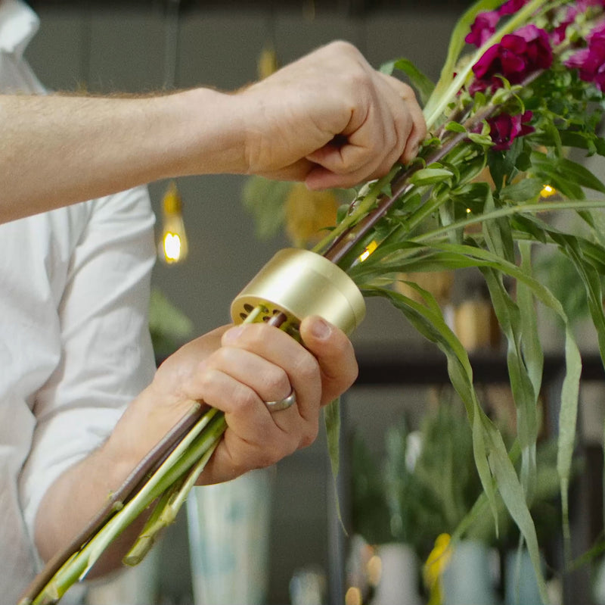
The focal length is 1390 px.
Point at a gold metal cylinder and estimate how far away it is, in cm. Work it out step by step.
Location: (302, 292)
Edges: (244, 288), (362, 297)
Size in pixels = √((362 − 244)² + (297 − 288)²) = 118 px
True size ≈ 8.0 cm
Distance = focal length × true size / size in pixels = 1390 × 8.0 / 118 = 94.2 cm
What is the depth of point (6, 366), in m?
1.293
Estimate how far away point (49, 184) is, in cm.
97.8
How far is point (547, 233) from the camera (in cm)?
106.8
